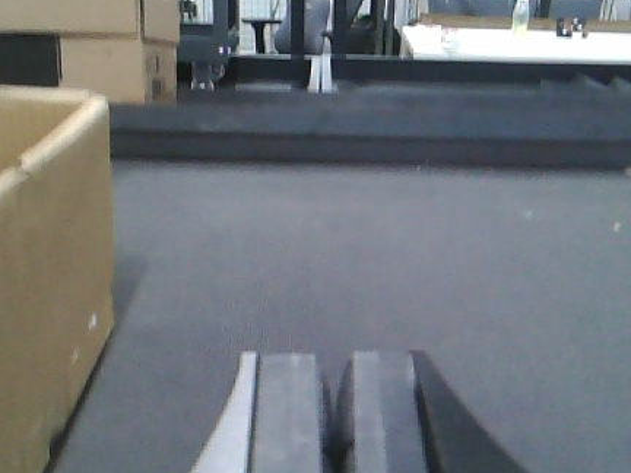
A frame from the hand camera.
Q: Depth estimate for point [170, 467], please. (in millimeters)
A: roughly 454 mm
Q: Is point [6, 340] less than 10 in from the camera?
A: nope
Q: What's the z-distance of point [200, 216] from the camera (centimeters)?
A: roughly 82 cm
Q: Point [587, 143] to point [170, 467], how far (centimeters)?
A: roughly 76 cm
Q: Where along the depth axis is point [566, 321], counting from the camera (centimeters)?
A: roughly 62 cm
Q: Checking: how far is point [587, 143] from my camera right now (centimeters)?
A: roughly 99 cm
